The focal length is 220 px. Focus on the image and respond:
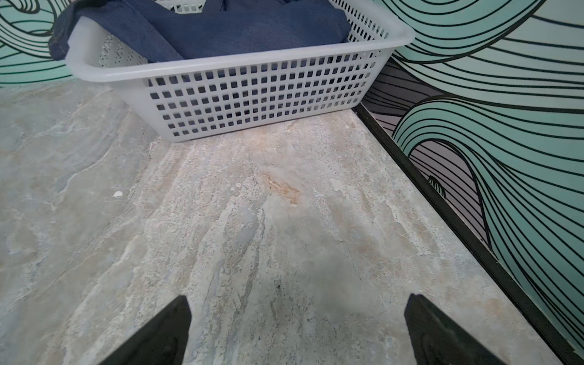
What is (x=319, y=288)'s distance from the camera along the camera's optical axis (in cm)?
18.7

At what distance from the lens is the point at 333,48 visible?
0.215 metres

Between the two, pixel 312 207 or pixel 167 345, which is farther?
pixel 312 207

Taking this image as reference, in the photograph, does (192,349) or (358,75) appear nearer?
(192,349)

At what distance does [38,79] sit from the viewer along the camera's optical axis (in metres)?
0.350

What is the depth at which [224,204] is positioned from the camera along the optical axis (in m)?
0.231

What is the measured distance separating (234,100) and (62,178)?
0.201 metres

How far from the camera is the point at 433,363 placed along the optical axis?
0.078 m

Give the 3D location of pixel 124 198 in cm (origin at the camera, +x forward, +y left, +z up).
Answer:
(23.1, 17.2, -1.5)

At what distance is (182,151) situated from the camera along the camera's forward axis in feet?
0.894

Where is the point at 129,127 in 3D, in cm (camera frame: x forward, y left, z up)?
(29.5, 21.5, 6.9)

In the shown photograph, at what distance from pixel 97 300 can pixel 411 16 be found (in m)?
0.452

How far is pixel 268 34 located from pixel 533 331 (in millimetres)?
360

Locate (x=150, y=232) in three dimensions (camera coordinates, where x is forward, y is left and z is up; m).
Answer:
(0.210, 0.133, -0.044)

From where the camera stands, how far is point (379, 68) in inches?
10.89

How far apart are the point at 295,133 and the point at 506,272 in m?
0.300

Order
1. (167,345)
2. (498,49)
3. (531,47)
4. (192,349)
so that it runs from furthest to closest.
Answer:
(498,49), (531,47), (192,349), (167,345)

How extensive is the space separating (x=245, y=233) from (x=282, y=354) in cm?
9.6

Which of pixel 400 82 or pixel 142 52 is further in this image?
pixel 400 82

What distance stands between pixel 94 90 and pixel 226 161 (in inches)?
10.16

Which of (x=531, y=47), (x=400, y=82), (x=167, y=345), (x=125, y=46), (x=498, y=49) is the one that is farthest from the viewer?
(x=400, y=82)

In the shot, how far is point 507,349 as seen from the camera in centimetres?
16.5

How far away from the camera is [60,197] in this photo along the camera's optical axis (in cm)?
22.9
